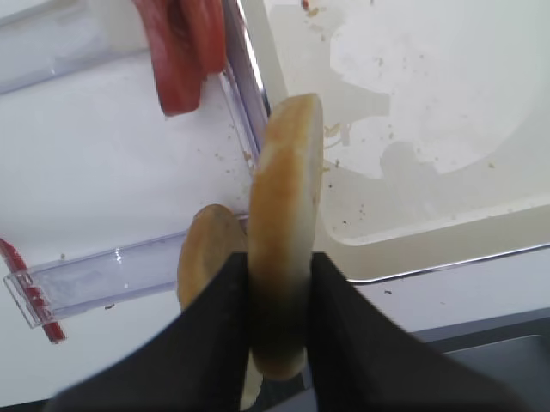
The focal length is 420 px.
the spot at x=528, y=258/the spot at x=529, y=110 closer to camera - the spot at x=529, y=110
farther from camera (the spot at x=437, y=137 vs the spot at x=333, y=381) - the spot at x=437, y=137
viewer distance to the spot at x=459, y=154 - 22.3 cm
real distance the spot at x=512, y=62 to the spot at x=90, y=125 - 21.8 cm
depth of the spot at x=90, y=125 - 23.0 cm
